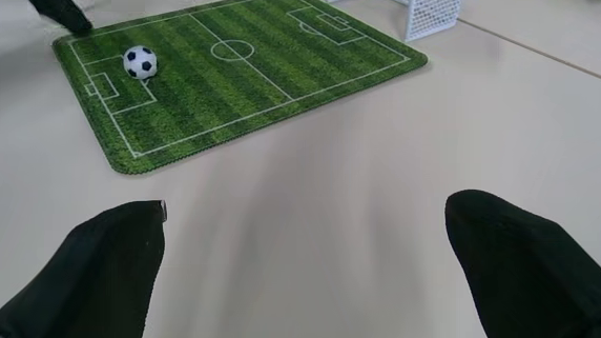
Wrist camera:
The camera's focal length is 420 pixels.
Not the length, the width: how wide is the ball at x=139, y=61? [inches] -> Best guess: 0.9 inches.
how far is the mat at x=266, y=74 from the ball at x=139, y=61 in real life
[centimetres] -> Approximately 8.8 centimetres.
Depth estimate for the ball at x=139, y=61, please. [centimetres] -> 28.4 centimetres.
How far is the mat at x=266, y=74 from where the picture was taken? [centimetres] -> It's about 29.1 centimetres away.
